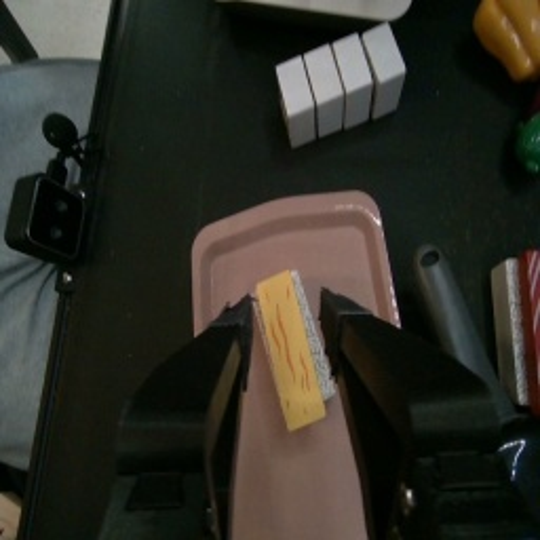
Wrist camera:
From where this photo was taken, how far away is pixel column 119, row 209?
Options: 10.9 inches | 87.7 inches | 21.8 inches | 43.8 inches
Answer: 10.9 inches
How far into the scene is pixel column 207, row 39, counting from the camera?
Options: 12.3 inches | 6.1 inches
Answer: 12.3 inches
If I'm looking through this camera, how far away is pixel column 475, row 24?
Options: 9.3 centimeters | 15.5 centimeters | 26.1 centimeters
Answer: 26.1 centimeters
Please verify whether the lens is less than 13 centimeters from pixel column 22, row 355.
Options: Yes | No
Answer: No
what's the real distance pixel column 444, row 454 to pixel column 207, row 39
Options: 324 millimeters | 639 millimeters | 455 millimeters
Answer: 324 millimeters
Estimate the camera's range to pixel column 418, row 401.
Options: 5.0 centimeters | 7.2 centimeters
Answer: 7.2 centimeters
